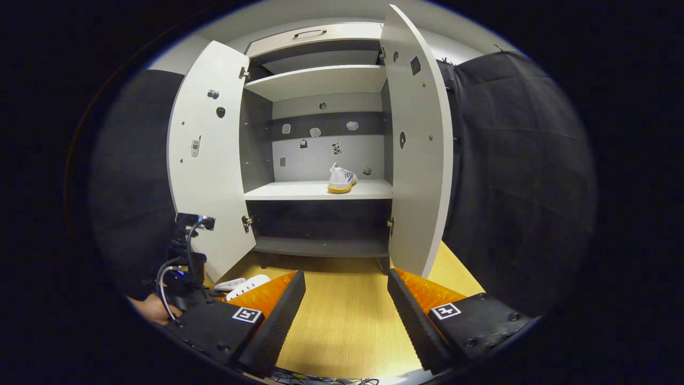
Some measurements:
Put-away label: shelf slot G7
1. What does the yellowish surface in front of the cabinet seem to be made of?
Wood or wood laminate
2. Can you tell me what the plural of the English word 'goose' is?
The plural of 'goose' is 'geese'.
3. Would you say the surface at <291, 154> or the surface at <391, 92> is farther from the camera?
The surface at <291, 154>
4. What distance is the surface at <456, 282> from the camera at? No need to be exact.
16 inches
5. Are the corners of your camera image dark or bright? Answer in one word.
Dark
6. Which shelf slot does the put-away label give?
Slot G7
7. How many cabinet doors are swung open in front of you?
Two cabinet doors are swung open.
